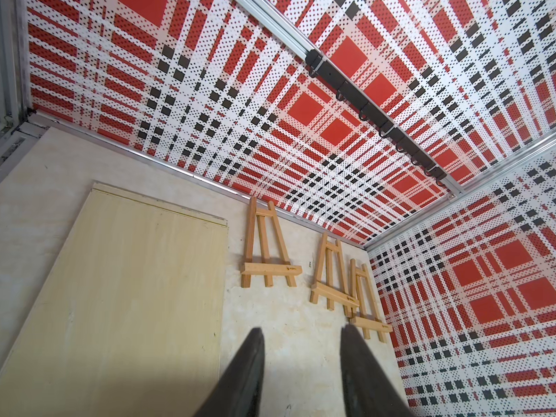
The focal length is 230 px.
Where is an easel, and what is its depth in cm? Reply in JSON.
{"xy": [267, 268], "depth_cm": 63.5}
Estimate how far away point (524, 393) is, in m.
0.625
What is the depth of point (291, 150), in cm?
70.8
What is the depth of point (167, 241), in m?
0.534
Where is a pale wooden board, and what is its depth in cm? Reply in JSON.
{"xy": [116, 349], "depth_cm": 39.3}
